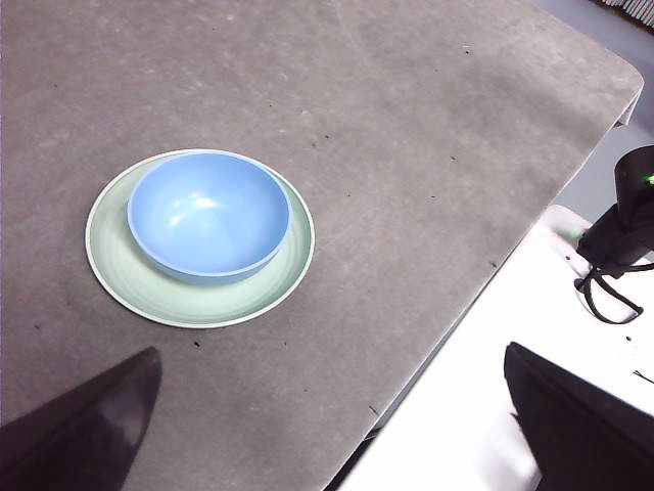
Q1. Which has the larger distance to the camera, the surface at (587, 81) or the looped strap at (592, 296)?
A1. The surface at (587, 81) is the more distant one.

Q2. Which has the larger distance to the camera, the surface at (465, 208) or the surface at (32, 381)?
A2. The surface at (465, 208) is the more distant one.

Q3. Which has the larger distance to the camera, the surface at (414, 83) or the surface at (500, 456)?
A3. The surface at (414, 83) is the more distant one.

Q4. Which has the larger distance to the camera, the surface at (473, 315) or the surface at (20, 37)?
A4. The surface at (20, 37) is the more distant one.

